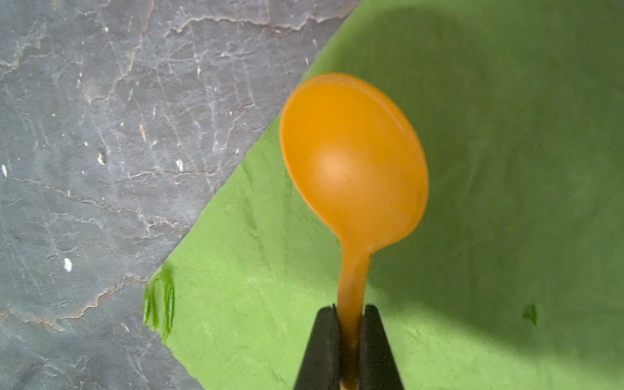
I wonder if the spot at (22, 321) is further away from the camera than the spot at (575, 206). Answer in JSON.
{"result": true}
Give the depth of the spot at (43, 73) relative to the camera. Use cm. Answer in JSON.
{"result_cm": 16.0}
What is the depth value of the spot at (47, 358), in cm? Answer in JSON.
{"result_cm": 24.3}
How far off is the spot at (57, 204) from whoever took this picture, in cm? Answer in JSON.
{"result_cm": 18.8}
Tell me whether the spot at (498, 39) is closer to the camera than the spot at (29, 315). Answer in JSON.
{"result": true}
